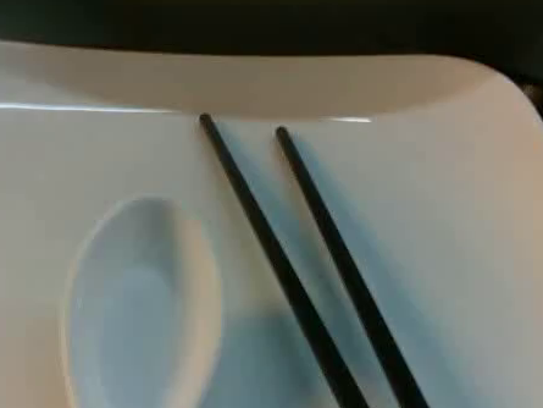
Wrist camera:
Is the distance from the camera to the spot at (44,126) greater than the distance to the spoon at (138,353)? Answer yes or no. yes
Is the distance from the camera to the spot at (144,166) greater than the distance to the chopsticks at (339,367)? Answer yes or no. yes
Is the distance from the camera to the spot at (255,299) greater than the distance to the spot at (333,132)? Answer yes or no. no
